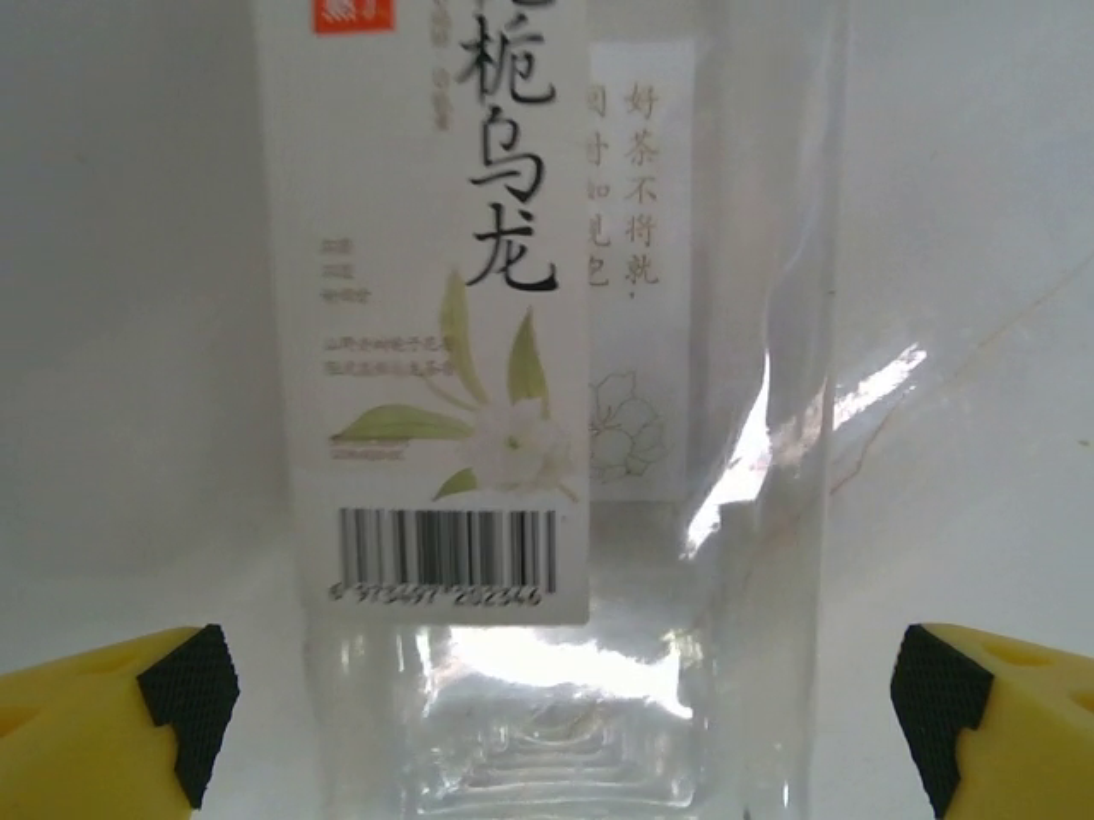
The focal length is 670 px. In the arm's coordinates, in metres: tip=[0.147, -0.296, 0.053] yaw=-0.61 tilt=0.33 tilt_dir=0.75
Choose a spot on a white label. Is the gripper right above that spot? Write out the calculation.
White label: pixel (640, 93)
Spot straight below the gripper: (546, 573)
Offset right in the picture ≈ 0.018 m
Offset up in the picture ≈ 0.084 m
Picture right, in the arm's axes = (cos(yaw), sin(yaw)) = (cos(-0.61), sin(-0.61)) = (0.820, -0.573)
Picture up, in the arm's axes = (-sin(yaw), cos(yaw)) = (0.573, 0.820)
Move = offset right · picture right + offset up · picture up = 0.018 · (0.820, -0.573) + 0.084 · (0.573, 0.820) = (0.063, 0.059) m
New position = tip + move = (0.147, -0.296) + (0.063, 0.059) = (0.210, -0.237) m
Distance to move = √(0.063² + 0.059²) = 0.086 m
Lined up (within 0.02 m)? 0.086 ≥ 0.02, so no
